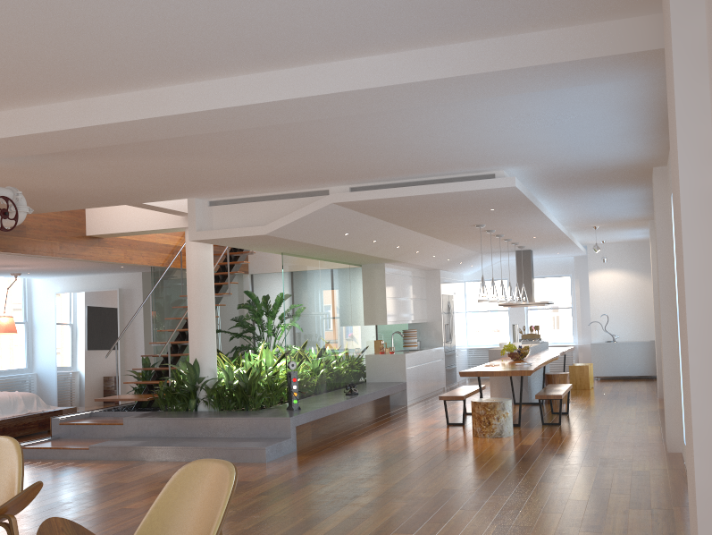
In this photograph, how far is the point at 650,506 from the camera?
17.5ft

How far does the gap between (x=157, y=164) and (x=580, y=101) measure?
3.41 meters

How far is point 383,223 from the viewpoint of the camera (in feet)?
31.0

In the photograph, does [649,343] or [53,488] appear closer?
[53,488]

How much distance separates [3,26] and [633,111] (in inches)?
152

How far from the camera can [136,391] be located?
10.8 metres

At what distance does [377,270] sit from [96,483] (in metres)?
6.44

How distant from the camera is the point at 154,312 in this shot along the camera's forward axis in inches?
458

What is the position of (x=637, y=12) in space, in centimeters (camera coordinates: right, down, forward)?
(137, -123, 384)

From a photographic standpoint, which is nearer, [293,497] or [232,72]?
[232,72]

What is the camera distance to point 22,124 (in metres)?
5.16

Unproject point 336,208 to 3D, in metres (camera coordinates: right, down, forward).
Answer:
(-0.20, -0.60, 8.04)

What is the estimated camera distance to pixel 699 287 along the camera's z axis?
2.96m

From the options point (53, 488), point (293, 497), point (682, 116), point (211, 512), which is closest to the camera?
point (682, 116)

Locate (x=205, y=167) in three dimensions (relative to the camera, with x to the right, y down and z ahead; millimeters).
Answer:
(-1264, -839, 6786)

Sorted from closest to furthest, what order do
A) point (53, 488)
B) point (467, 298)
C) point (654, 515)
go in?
point (654, 515)
point (53, 488)
point (467, 298)

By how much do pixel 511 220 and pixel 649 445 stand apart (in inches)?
128

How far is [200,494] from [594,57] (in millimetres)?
2852

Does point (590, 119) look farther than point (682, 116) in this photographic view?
Yes

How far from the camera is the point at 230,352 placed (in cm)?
1268

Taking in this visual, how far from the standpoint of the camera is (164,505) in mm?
3716

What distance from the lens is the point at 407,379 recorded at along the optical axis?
41.1 ft

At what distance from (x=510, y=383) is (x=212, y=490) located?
905 cm
